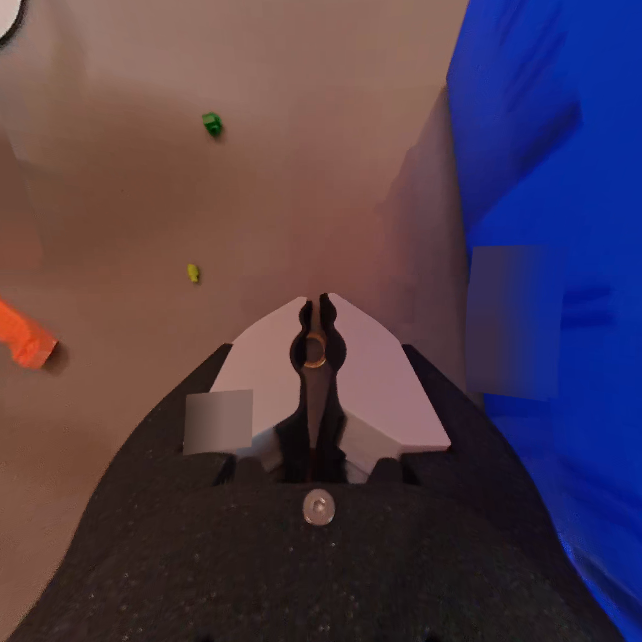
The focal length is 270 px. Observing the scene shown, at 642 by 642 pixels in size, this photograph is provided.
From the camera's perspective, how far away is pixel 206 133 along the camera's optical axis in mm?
156

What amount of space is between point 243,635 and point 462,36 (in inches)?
7.88

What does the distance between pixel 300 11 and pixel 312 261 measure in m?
0.145

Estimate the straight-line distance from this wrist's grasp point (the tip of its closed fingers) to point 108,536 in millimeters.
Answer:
113

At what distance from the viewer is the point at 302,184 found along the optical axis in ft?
0.493

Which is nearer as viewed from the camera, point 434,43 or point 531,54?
point 531,54

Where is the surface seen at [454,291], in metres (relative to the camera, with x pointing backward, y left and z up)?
(-0.141, -0.070, 0.016)

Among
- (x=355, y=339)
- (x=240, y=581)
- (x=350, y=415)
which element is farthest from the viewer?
(x=355, y=339)

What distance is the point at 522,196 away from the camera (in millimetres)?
86

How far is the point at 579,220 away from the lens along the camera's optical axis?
0.065 m

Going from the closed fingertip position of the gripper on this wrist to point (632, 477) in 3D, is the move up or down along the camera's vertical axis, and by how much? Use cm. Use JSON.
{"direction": "down", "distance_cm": 4.4}

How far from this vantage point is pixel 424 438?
0.065m

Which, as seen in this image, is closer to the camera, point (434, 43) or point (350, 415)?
point (350, 415)

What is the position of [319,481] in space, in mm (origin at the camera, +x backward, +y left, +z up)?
(-141, 1, -84)

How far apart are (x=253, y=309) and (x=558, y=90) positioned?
137 mm

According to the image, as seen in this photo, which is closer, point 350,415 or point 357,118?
point 350,415

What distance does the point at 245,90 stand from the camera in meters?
0.155

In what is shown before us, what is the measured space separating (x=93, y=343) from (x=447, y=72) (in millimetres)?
243

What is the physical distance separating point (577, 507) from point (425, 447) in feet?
0.177

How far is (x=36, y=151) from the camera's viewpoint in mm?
163

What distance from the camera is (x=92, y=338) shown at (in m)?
0.155

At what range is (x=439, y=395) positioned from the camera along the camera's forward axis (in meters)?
0.076

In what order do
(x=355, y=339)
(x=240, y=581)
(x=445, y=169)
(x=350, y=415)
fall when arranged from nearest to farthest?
(x=240, y=581) → (x=350, y=415) → (x=355, y=339) → (x=445, y=169)

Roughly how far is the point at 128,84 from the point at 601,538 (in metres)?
0.286

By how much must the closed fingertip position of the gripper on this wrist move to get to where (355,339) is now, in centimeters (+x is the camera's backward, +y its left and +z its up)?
(4.7, -1.4, -1.7)

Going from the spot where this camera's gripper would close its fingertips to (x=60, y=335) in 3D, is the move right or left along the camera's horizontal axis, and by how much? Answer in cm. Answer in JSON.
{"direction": "left", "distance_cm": 15.0}

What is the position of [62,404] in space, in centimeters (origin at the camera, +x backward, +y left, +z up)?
(-15.4, 14.8, -4.8)
